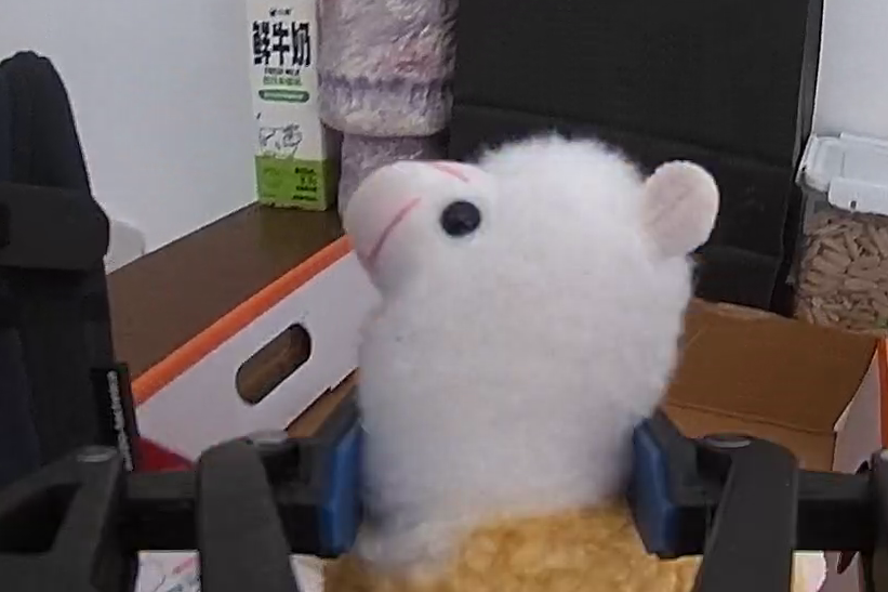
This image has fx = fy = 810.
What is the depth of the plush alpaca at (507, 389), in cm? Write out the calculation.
Actual span ≈ 4.8 cm
Edges: (359, 381), (661, 398)
Apparent span = √((661 - 359)² + (398 - 381)²) = 302 px
Distance = focal length × actual span / apparent span = 810 × 4.8 / 302 = 12.9 cm
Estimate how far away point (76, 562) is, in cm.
6.2
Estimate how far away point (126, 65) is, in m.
0.953
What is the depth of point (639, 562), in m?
0.104
